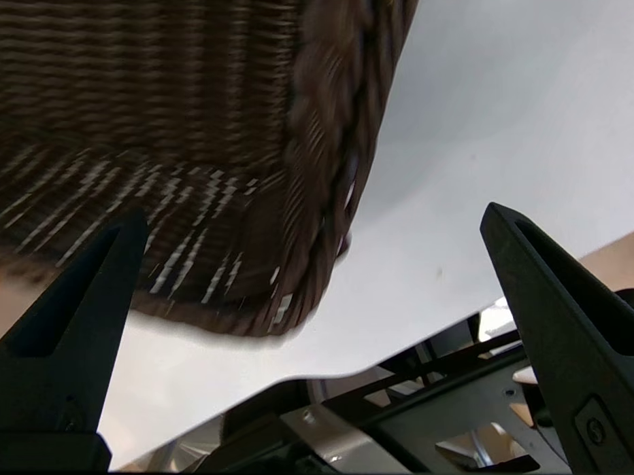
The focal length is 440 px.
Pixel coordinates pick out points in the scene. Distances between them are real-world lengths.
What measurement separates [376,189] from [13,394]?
23.6cm

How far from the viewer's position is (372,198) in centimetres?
28.0

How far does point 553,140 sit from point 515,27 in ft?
0.211

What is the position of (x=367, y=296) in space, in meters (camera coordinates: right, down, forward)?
(0.033, 0.040, 0.301)

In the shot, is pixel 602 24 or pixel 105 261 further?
pixel 602 24

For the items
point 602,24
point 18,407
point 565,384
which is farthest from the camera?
point 602,24

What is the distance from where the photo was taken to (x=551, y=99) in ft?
0.822

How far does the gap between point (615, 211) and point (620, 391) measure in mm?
219

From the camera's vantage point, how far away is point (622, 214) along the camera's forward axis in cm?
25.9

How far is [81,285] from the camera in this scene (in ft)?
0.298

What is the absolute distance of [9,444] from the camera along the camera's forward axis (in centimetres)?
5.7

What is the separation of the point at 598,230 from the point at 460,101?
10.7 centimetres

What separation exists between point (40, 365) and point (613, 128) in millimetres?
284

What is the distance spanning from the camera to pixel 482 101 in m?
0.255

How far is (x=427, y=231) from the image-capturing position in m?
0.282

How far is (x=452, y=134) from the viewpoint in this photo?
26.3 centimetres

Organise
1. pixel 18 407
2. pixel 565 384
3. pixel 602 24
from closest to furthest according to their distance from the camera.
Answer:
pixel 18 407 → pixel 565 384 → pixel 602 24

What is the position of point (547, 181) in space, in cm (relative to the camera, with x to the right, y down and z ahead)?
(12.9, -3.2, 26.2)

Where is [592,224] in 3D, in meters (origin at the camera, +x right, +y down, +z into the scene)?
(0.154, -0.007, 0.263)

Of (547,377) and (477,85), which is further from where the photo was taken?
(477,85)

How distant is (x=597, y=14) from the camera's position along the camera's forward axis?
9.21 inches

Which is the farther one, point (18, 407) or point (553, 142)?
point (553, 142)

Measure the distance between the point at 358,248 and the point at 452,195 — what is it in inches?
2.59
